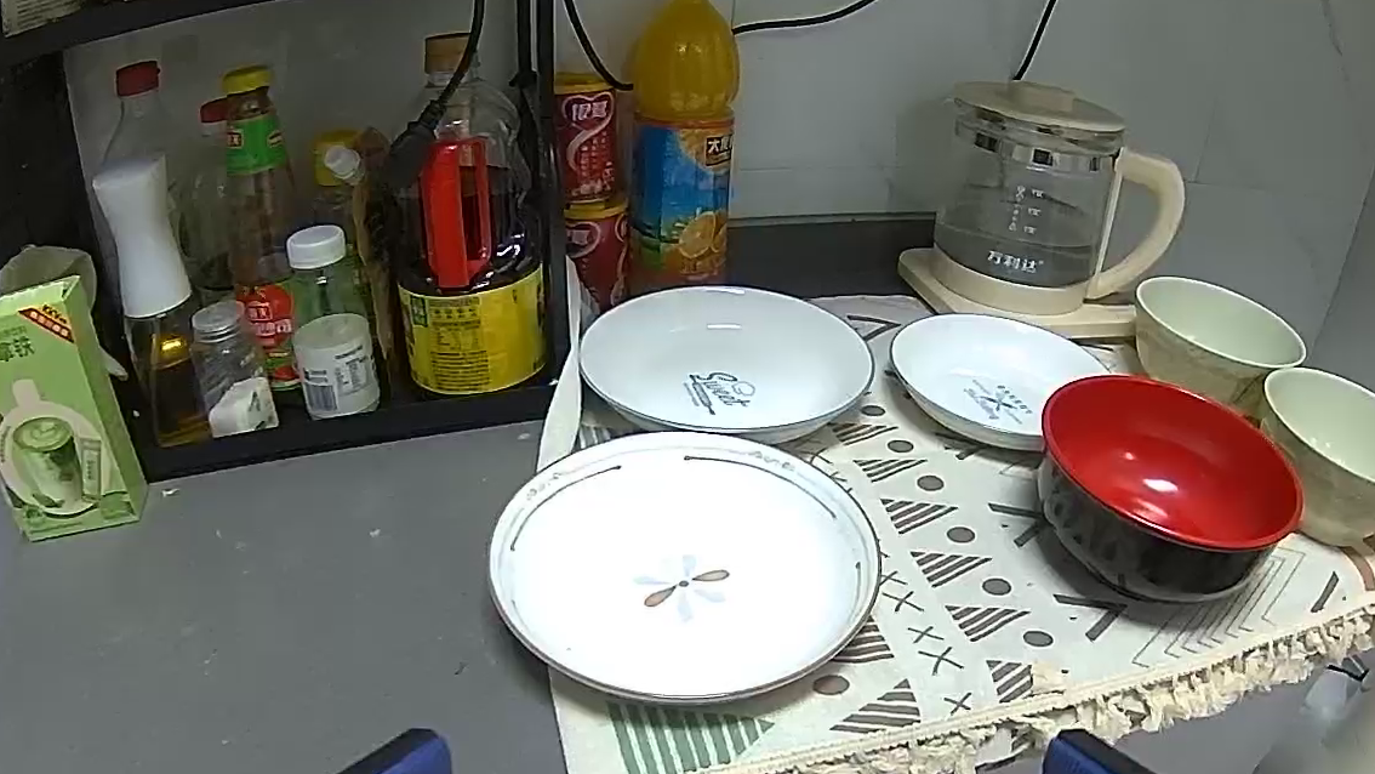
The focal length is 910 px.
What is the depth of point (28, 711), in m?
0.368
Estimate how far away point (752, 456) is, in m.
0.526
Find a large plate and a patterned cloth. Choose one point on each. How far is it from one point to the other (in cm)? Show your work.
Large plate: at (685, 563), depth: about 48.5 cm
Patterned cloth: at (1004, 612), depth: about 47.7 cm
Gap across the image: about 17.5 cm
Depth gap = 48.5 - 47.7 = 0.8 cm
Total distance = sqrt(gap across the image^2 + depth gap^2) = sqrt(17.5^2 + 0.8^2) = 17.5 cm
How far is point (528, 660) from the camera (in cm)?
43.6
